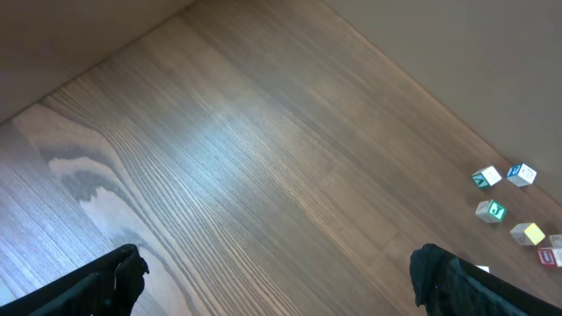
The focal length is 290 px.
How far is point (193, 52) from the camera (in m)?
0.597
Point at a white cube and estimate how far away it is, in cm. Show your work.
Location: (522, 175)
Edges: (515, 183), (528, 166)
Size in the image = sqrt((528 - 515)^2 + (183 - 166)^2) = 21 px
Actual size ≈ 4.1 cm
Depth = focal length * actual size / size in the image = 290 * 4.1 / 21 = 56.6 cm
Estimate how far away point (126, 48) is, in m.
0.584
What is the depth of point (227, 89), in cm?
57.7
